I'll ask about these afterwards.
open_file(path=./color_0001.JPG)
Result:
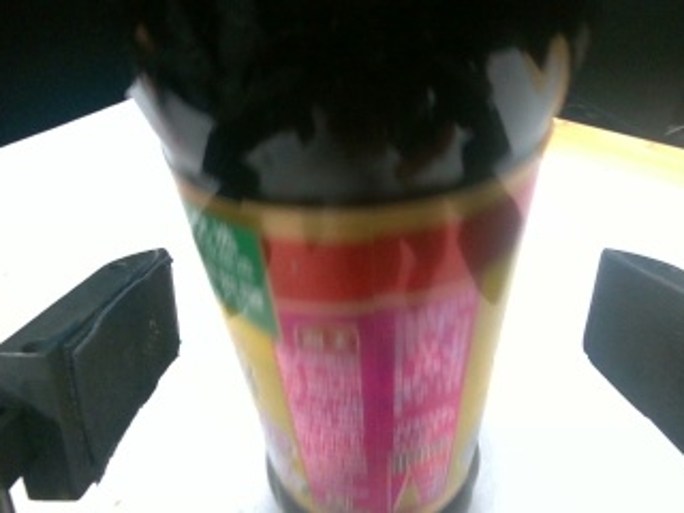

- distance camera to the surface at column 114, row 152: 14.2in.
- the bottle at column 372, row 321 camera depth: 2.6in.
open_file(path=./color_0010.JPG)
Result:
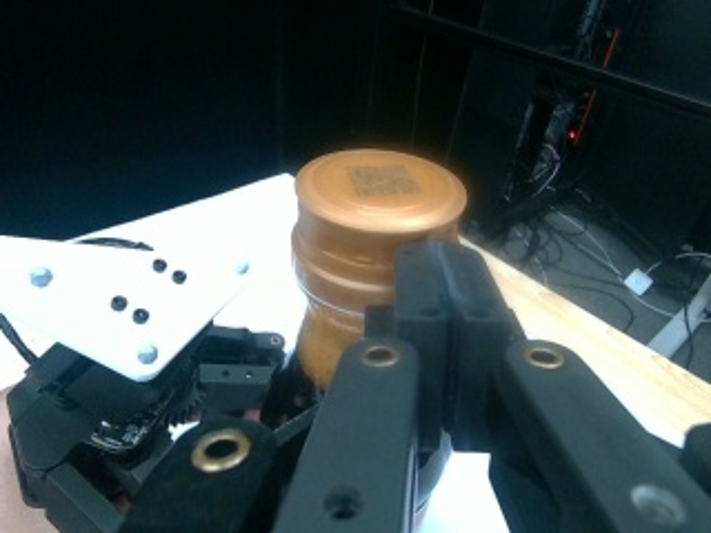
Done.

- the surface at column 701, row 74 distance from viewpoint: 58.0in.
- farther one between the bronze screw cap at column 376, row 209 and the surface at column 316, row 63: The surface at column 316, row 63.
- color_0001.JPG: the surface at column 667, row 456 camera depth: 6.2in.
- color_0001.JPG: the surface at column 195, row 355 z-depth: 8.0in.
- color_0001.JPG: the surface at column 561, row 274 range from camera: 9.0in.
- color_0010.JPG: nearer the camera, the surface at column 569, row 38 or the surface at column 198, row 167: The surface at column 198, row 167.
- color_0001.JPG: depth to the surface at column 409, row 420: 3.2in.
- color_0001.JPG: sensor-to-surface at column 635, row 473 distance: 6.1in.
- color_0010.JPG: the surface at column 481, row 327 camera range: 3.0in.
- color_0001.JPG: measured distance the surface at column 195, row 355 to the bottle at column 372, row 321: 6.3in.
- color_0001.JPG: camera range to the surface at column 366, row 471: 3.6in.
